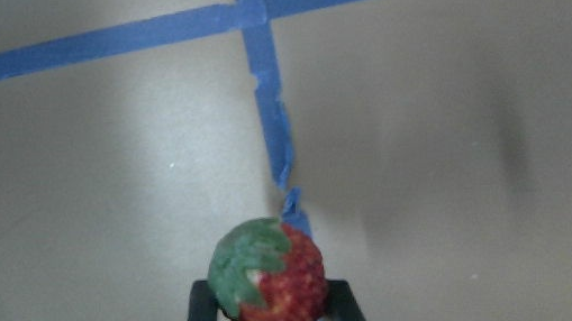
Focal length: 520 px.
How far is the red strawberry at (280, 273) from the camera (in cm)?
14.1
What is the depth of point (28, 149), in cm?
20.0
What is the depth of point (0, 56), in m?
0.19
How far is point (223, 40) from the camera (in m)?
0.18
